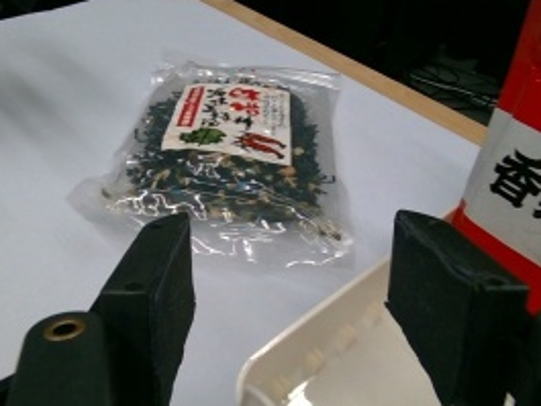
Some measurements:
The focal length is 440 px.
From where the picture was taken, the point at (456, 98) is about 189.5 cm away.
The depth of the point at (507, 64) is 199.5 cm.
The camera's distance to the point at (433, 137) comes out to 43.3 cm.
